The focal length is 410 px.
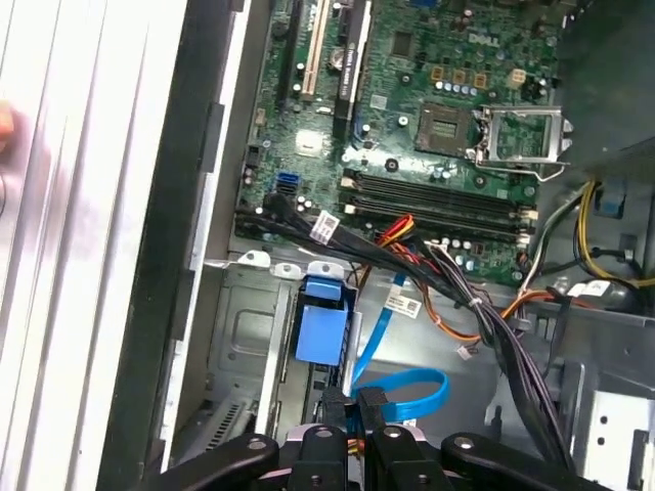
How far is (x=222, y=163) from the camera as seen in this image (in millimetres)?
266

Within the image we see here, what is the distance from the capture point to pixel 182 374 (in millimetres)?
181

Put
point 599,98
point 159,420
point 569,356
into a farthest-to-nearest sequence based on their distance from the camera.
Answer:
1. point 599,98
2. point 569,356
3. point 159,420

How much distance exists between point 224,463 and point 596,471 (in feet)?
0.608

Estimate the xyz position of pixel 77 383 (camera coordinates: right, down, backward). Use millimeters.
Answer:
(-213, 114, -345)

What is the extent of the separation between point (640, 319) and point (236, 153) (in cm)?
27.2

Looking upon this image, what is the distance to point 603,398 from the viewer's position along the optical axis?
189 mm

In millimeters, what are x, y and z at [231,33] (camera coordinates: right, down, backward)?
(-43, -99, -185)

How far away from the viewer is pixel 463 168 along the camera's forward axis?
0.339 meters

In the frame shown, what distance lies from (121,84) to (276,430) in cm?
32.2

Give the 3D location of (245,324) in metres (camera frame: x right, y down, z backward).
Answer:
(-0.067, 0.063, -0.343)

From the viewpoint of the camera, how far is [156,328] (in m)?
0.174

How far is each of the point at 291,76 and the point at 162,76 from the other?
0.118 m

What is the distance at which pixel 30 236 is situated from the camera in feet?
1.143

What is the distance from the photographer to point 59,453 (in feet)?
1.123

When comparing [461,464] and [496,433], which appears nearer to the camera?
[461,464]

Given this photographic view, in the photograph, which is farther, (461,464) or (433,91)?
(433,91)

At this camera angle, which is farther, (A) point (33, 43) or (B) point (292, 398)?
(A) point (33, 43)

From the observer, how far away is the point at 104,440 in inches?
6.75

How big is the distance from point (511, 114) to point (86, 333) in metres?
0.408

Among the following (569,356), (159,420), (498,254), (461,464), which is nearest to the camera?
(461,464)

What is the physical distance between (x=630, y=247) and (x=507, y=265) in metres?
0.116

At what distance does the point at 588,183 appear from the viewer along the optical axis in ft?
1.082
